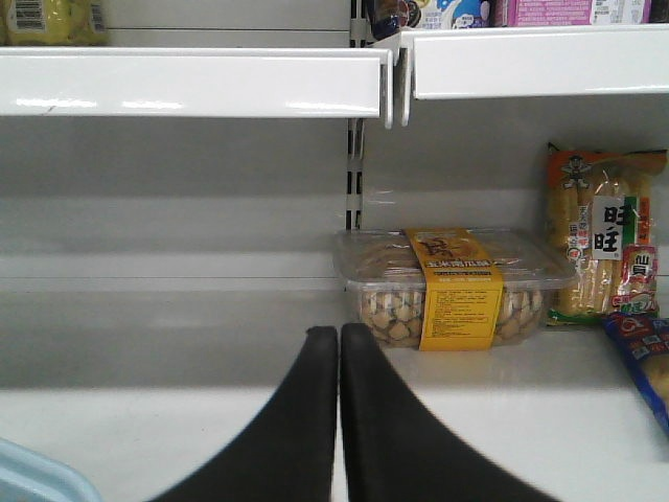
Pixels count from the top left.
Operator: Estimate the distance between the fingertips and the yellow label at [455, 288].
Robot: I'd put it at 400 mm.
